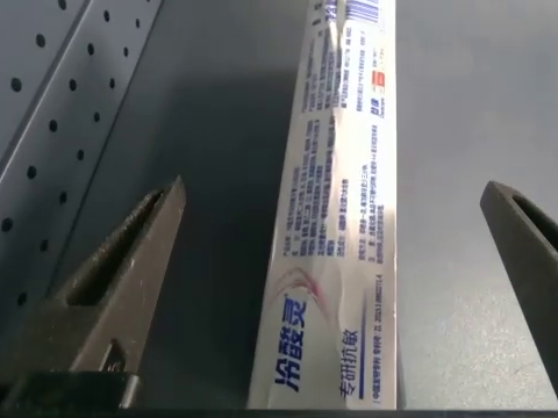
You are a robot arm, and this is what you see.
The distance from the camera to pixel (272, 95) is 8.9 in.
The distance from the camera to pixel (252, 94) is 8.9 in.
The distance from the camera to pixel (371, 114) is 5.4 in.
